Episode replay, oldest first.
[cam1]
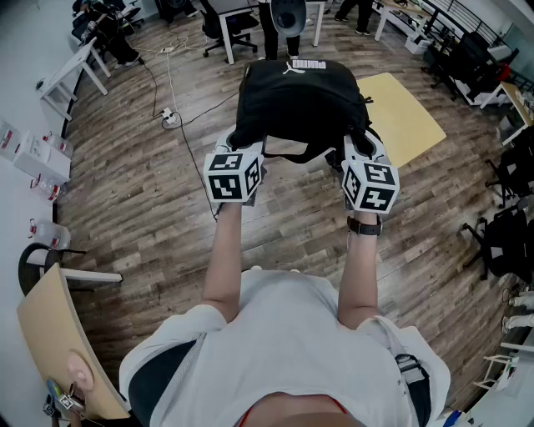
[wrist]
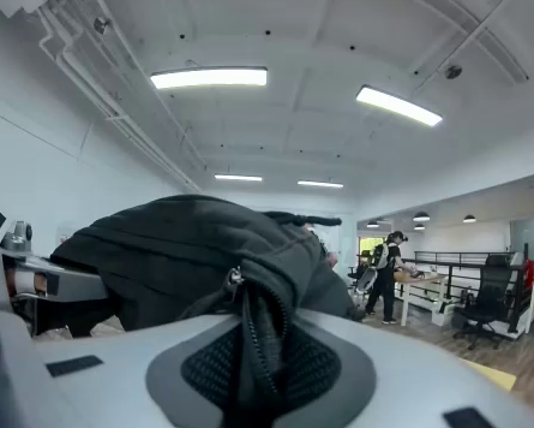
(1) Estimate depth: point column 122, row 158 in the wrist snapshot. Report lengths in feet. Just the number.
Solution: 8.7
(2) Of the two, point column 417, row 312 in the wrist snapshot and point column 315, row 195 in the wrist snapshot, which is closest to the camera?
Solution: point column 417, row 312 in the wrist snapshot
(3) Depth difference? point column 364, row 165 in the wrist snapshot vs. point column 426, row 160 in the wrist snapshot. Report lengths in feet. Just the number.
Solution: 6.4
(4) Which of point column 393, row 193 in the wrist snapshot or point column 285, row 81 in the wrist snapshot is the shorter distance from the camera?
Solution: point column 285, row 81 in the wrist snapshot
